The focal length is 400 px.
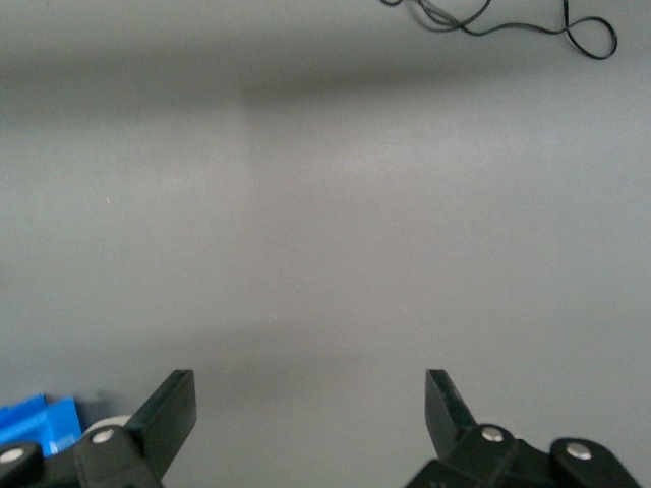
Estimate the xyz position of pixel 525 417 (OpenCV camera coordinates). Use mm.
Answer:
(294, 257, 582)

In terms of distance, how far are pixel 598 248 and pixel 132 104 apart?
27.41 inches

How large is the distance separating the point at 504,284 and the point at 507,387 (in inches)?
6.14

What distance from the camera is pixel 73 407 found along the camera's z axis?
1.868 feet

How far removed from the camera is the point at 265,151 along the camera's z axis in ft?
1.826

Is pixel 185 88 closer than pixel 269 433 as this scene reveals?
Yes

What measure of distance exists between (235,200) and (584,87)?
514mm

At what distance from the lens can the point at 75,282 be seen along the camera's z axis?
57.4cm

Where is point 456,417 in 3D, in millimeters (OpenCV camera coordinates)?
(38, 50, 115)

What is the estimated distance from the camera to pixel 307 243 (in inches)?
22.30

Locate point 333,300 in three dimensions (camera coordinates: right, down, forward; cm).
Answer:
(0.7, 8.0, 57.2)

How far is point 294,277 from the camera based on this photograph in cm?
57.0

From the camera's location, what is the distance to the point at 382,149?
1.817 ft

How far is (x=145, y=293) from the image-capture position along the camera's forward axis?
57.4cm

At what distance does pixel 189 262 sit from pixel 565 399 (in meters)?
0.589

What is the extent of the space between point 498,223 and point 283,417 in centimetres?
42.5

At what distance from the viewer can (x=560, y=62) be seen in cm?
54.1

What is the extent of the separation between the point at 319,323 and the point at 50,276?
403 millimetres

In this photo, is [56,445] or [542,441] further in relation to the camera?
[542,441]

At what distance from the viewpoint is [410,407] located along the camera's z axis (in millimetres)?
583
